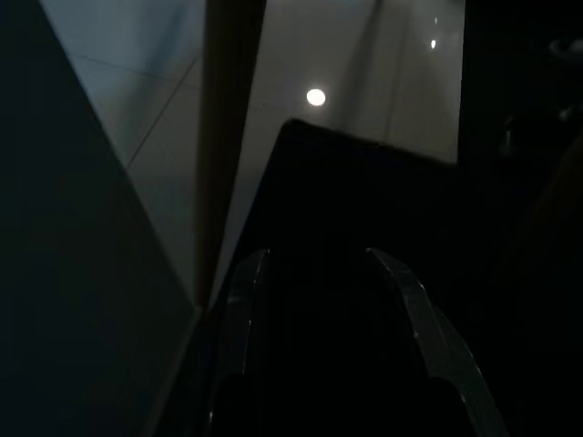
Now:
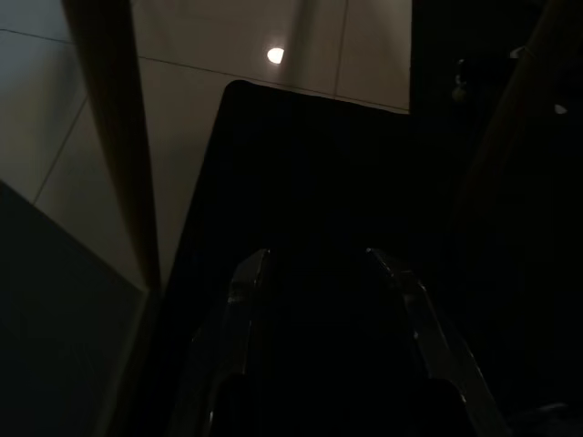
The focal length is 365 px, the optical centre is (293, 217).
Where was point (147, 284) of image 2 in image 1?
[197, 304]
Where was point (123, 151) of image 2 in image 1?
[214, 179]
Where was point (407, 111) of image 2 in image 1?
[455, 161]
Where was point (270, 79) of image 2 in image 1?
[323, 121]
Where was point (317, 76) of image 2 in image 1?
[368, 122]
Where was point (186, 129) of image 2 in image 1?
[242, 160]
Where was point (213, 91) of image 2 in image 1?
[270, 127]
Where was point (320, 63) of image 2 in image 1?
[372, 109]
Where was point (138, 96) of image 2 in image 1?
[238, 132]
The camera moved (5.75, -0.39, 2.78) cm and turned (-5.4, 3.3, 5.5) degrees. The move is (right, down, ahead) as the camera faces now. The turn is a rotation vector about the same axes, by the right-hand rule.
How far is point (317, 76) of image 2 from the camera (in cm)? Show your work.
In image 1: (368, 122)
Lens distortion: small
Without the rotation = (368, 122) rotated by (5.4, -3.3, -5.5) degrees = (337, 79)
Shift in x = 337 - 317 = 20 px
Pixels from centre = 337 - 293 = 44 px
Depth = (focal length * move right - pixels from centre * move ahead) / shift = (365 * 5.75 - 44 * 2.78) / 20 = (2098.75 - 122.32) / 20 = 1976.43 / 20 = 98.8 cm
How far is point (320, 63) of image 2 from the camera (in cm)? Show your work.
In image 1: (372, 109)
Lens distortion: small
Without the rotation = (372, 109) rotated by (5.4, -3.3, -5.5) degrees = (340, 65)
Shift in x = 340 - 320 = 20 px
Pixels from centre = 340 - 293 = 47 px
Depth = (focal length * move right - pixels from centre * move ahead) / shift = (365 * 5.75 - 47 * 2.78) / 20 = (2098.75 - 130.66) / 20 = 1968.09 / 20 = 98.4 cm
